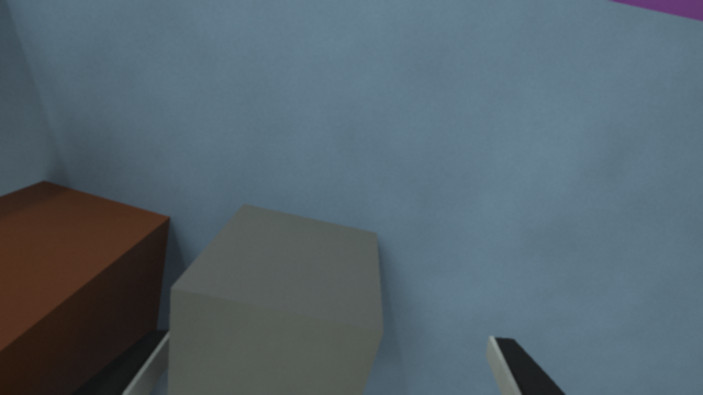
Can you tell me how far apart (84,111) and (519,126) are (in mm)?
134

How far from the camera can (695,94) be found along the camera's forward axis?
0.320 ft

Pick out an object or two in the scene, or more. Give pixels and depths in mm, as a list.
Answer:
- block (277, 309): 73 mm

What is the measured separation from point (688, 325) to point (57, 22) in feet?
0.766

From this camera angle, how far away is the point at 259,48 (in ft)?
0.319

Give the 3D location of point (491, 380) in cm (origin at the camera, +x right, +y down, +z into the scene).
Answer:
(5.8, 7.6, 14.1)

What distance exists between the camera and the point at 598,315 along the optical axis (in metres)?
0.127

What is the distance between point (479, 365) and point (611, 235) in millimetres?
70

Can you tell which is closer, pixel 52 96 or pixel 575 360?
pixel 52 96

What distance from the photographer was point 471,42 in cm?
9.5

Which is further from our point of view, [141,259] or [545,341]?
[545,341]

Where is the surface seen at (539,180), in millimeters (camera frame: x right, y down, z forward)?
(60, -5, 109)

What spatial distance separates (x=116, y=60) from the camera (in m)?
0.100

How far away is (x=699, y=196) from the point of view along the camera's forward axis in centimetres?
10.9

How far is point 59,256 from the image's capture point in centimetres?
8.8

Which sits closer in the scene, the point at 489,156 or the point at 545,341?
the point at 489,156

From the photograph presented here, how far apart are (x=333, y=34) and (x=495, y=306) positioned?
110 millimetres

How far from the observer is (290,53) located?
0.320 ft
